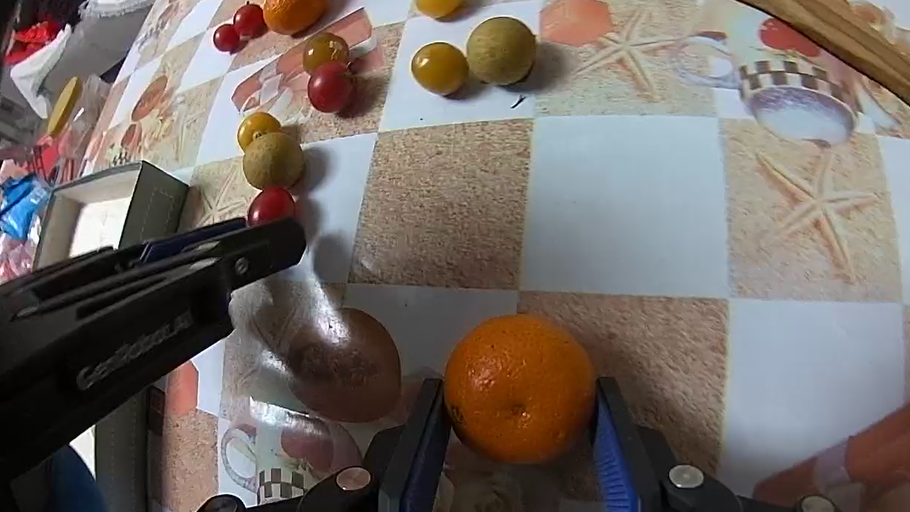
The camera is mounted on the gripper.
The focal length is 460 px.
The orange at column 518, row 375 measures 4 centimeters across.
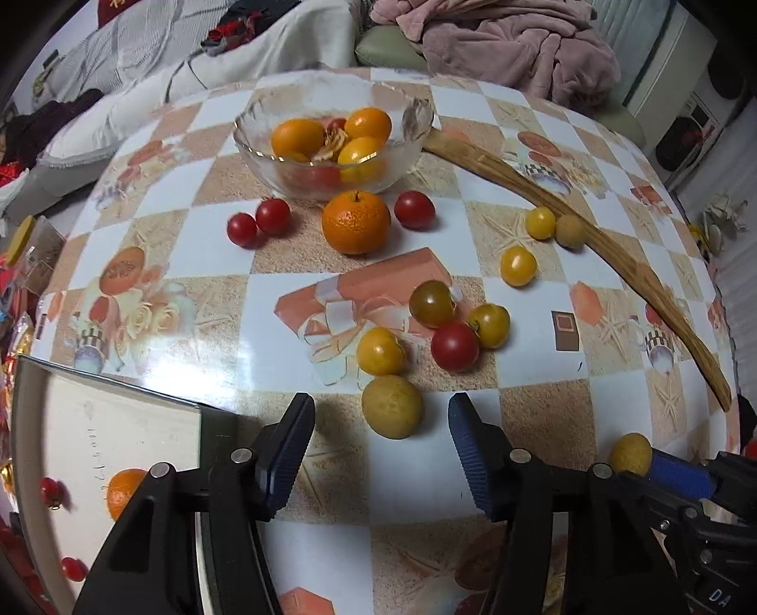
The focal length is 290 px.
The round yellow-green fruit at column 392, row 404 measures 3 centimeters across.
